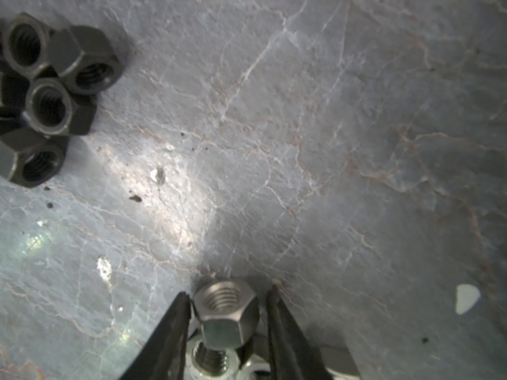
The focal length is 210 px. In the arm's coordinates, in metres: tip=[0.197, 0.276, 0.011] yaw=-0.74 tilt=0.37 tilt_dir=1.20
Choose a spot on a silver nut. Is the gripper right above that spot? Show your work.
Silver nut: pixel (208, 363)
Going straight down, the gripper lands at: (223, 307)
Gap right in the picture ≈ -0.006 m
Gap up in the picture ≈ -0.020 m
Picture right, in the arm's axes = (cos(yaw), sin(yaw)) = (cos(-0.74), sin(-0.74)) = (0.738, -0.674)
Picture up, in the arm's axes = (-sin(yaw), cos(yaw)) = (0.674, 0.738)
Move = gap right × picture right + gap up × picture up = -0.006 × (0.738, -0.674) + (-0.020) × (0.674, 0.738) = (-0.018, -0.011) m
New position = tip + move = (0.197, 0.276) + (-0.018, -0.011) = (0.179, 0.265) m
Length of the move = √((-0.018)² + (-0.011)²) = 0.021 m
Lined up (within 0.02 m)? 0.021 ≥ 0.02, so no
